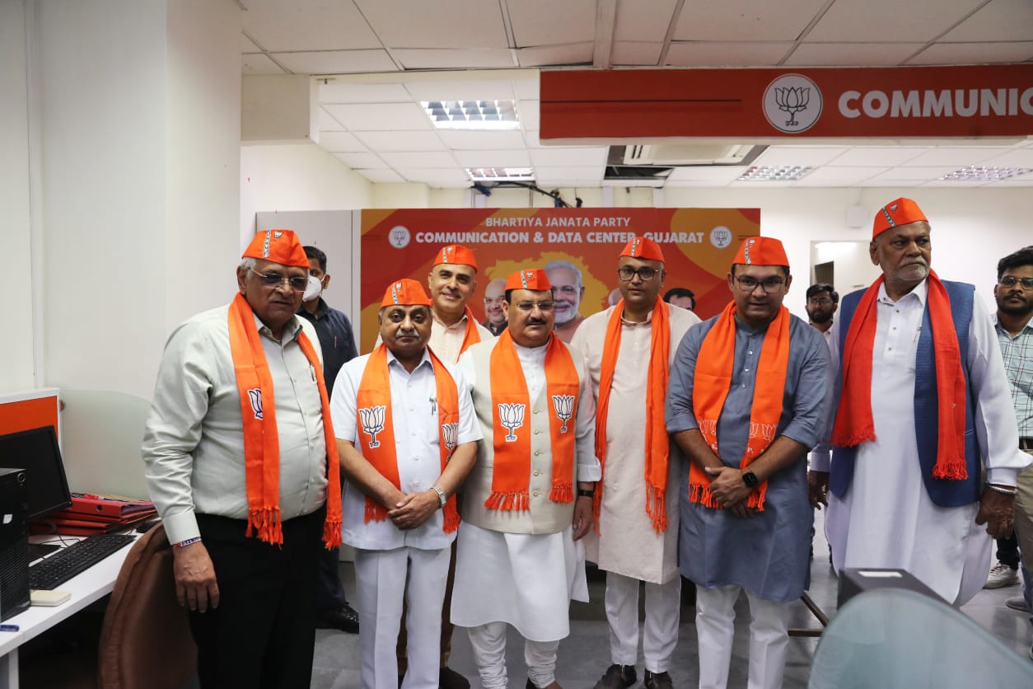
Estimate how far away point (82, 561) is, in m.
2.143
